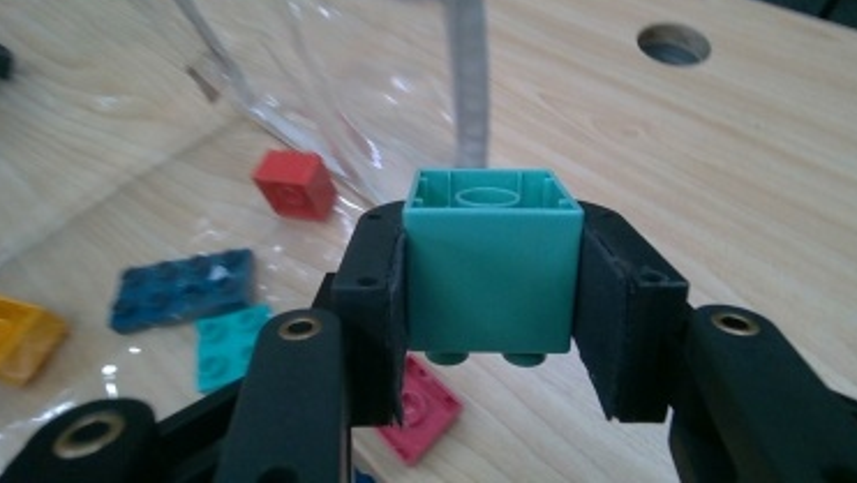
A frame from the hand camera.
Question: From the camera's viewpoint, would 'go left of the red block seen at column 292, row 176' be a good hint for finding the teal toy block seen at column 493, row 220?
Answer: No.

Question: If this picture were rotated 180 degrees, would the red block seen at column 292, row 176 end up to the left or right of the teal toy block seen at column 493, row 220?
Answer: Right.

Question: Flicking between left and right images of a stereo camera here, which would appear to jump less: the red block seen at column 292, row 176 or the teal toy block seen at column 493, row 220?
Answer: The red block.

